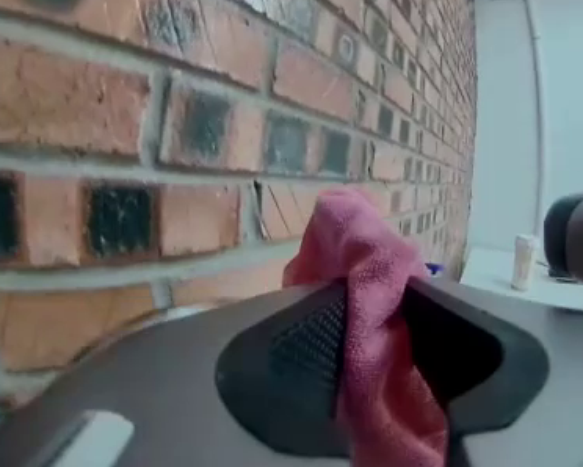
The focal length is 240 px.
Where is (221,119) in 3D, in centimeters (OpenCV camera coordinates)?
(-5.2, -7.5, 15.6)

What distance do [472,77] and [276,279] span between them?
4.212 ft

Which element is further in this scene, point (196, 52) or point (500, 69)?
point (500, 69)

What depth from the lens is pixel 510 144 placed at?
0.808 metres

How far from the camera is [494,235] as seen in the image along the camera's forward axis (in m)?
0.973

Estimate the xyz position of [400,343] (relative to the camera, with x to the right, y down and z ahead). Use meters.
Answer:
(0.041, 0.048, 0.092)

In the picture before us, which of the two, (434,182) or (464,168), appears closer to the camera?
(434,182)

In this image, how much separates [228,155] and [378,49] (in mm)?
259

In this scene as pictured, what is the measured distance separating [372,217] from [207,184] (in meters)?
0.116

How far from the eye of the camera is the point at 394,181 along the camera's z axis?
35.2 cm

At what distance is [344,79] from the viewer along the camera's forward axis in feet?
0.716

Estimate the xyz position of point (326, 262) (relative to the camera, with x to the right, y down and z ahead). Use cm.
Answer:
(1.6, 1.4, 11.4)

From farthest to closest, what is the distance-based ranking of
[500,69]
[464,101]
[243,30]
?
1. [500,69]
2. [464,101]
3. [243,30]

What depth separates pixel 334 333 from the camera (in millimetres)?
93

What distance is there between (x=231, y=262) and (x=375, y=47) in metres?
0.307

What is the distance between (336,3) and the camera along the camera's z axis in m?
0.174

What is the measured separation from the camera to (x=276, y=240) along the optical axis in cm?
22.1

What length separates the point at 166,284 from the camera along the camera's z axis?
166mm

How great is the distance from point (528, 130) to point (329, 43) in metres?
1.295

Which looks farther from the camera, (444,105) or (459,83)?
(459,83)

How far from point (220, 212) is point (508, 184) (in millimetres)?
1346

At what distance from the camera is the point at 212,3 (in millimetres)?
118

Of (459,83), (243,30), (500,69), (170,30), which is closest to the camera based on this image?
(170,30)
